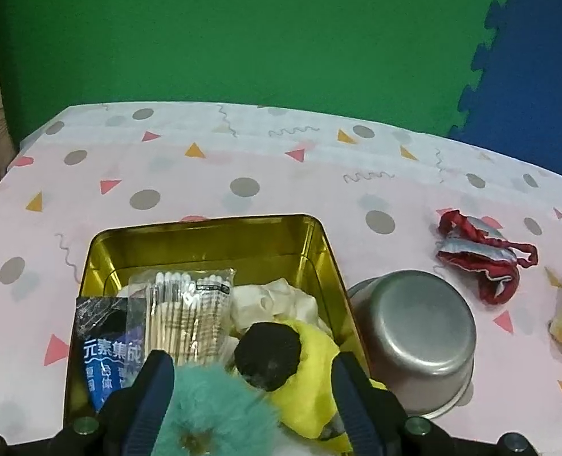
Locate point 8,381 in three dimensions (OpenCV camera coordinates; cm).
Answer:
(-20.3, 11.1, 18.3)

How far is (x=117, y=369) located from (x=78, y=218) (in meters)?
0.194

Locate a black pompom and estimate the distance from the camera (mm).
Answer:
(267, 356), 178 mm

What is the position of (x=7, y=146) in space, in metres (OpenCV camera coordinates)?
(-0.467, -0.157, 0.460)

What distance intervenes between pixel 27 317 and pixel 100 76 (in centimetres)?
40.7

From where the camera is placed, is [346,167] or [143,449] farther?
[346,167]

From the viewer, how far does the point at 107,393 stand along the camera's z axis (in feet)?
0.514

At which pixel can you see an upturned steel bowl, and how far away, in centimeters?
(414, 331), 21.5 centimeters

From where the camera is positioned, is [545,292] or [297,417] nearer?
[297,417]

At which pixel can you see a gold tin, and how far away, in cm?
(199,234), 26.0 cm

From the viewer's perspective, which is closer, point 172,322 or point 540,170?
point 172,322

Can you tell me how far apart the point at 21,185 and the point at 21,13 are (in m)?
0.334

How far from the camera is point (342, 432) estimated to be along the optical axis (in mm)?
143

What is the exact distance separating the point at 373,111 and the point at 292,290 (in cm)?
35.4

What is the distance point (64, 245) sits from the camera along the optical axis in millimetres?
280

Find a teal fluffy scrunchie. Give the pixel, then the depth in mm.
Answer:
(209,445), 134 mm

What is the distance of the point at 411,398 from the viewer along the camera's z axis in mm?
204

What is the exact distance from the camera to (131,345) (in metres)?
0.185

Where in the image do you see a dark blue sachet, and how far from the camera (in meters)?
[105, 354], 0.173 meters

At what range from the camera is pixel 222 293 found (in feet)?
0.700

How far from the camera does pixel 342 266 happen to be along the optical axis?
30.0 centimetres

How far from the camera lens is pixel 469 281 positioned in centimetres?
30.1
